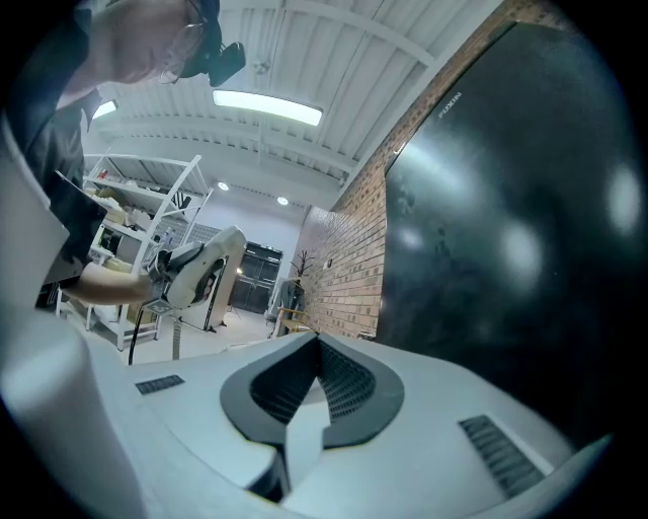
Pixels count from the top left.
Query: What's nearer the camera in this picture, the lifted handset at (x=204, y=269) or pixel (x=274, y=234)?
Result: the lifted handset at (x=204, y=269)
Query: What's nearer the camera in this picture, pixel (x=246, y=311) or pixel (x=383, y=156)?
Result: pixel (x=383, y=156)
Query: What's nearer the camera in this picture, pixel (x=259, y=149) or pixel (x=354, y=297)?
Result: pixel (x=354, y=297)
